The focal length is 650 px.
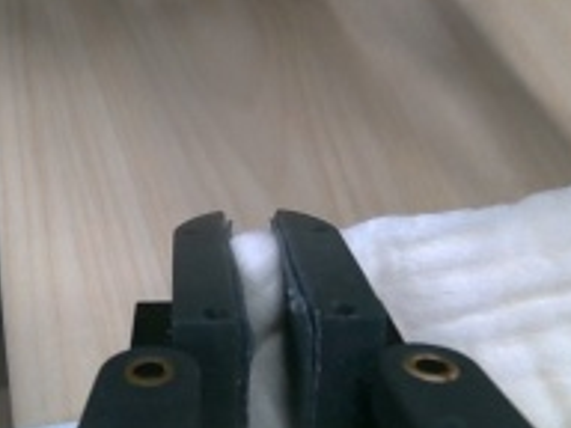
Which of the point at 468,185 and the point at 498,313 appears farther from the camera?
the point at 468,185

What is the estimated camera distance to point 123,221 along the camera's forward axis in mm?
159

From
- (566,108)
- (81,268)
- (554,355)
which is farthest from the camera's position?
(566,108)

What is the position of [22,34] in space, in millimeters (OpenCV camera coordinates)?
(-83, -57, 195)

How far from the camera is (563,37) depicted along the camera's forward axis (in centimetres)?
18.4

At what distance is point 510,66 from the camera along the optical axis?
180mm

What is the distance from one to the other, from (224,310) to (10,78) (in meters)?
0.142

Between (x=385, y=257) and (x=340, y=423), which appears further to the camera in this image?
(x=385, y=257)

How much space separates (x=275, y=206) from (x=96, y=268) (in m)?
0.046

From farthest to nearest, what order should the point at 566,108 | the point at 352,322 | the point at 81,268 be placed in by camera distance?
the point at 566,108 > the point at 81,268 > the point at 352,322

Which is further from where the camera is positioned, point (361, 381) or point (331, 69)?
point (331, 69)

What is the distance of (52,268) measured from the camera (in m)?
0.152

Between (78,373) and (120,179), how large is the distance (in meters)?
0.052

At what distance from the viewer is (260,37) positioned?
0.190m

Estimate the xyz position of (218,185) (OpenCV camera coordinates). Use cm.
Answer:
(-1.7, -0.7, 16.4)

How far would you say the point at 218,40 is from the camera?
0.624 feet

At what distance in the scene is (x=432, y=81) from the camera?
17.8cm

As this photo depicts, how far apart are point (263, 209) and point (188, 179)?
0.021 m

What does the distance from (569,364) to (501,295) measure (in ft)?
0.048

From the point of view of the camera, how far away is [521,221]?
124 mm

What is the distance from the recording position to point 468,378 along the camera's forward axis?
0.223ft

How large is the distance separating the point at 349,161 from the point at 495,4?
67 millimetres

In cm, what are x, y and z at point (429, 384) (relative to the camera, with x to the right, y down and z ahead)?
(1.4, 1.7, 6.7)
